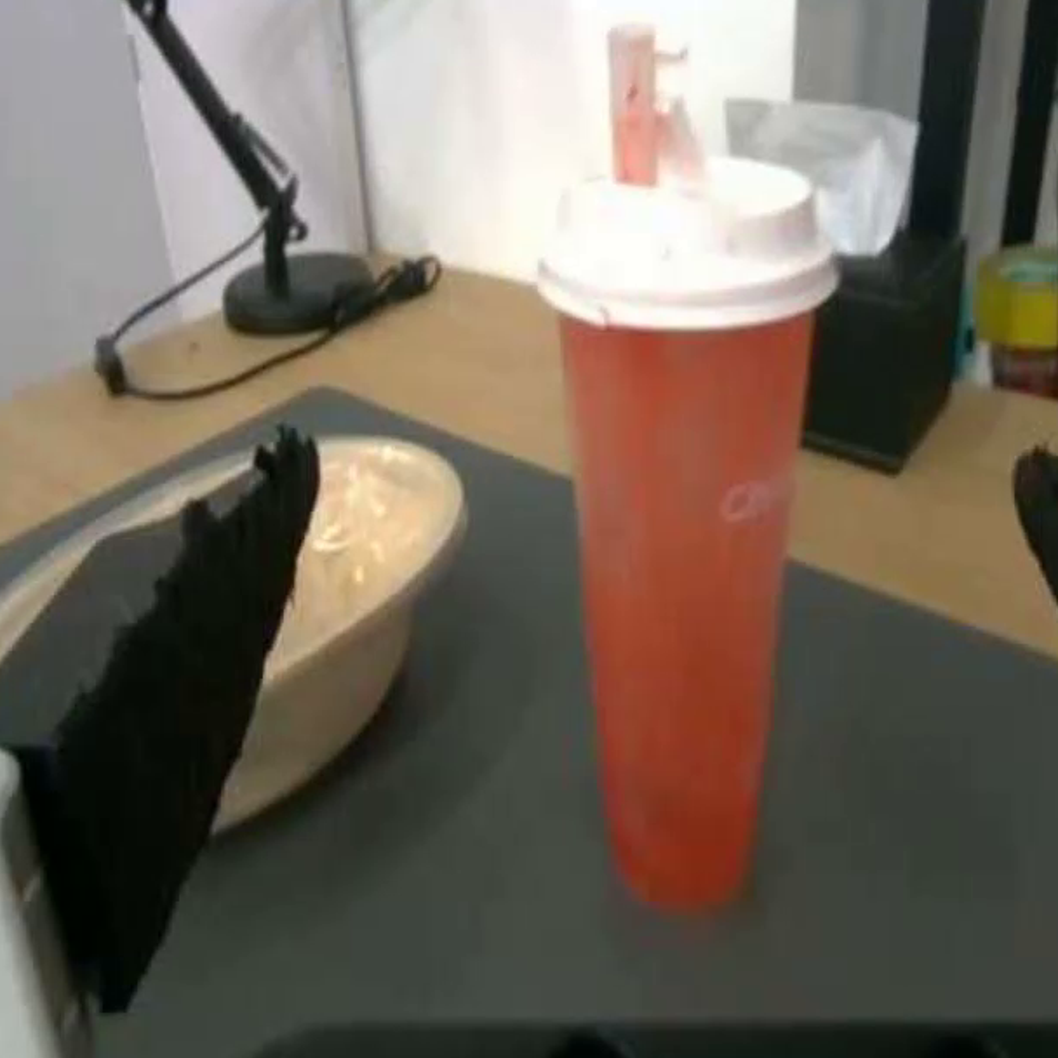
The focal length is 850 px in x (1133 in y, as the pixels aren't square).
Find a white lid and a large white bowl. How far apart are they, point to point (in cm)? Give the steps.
White lid: at (721, 254), depth ≈ 22.4 cm
Large white bowl: at (385, 533), depth ≈ 41.7 cm
Gap across the image ≈ 15.2 cm
Depth gap = 41.7 - 22.4 = 19.3 cm
Total distance = √(gap across the image² + depth gap²) = √(15.2² + 19.3²) = 24.6 cm
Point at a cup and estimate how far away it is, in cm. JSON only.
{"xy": [686, 293], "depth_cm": 21.6}
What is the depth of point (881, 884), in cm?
31.0
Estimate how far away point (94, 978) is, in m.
0.077
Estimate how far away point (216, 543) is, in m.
0.096
